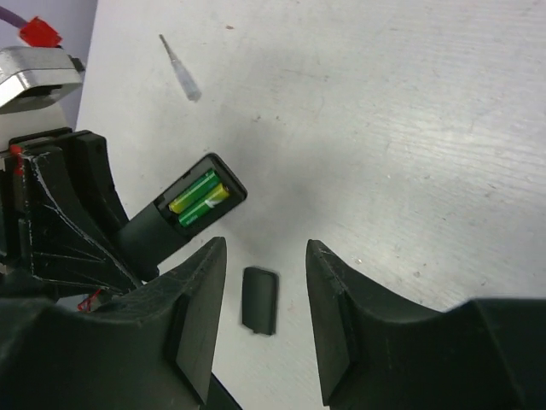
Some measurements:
In this image, the depth of the stiff remote control at pixel <183, 209> is roughly 21.8 cm.
Measured from the camera, the spot at <169, 294> is 8.3 cm away.
Of the spot at <304, 115> and the spot at <153, 212>, the shallower in depth is the spot at <153, 212>.
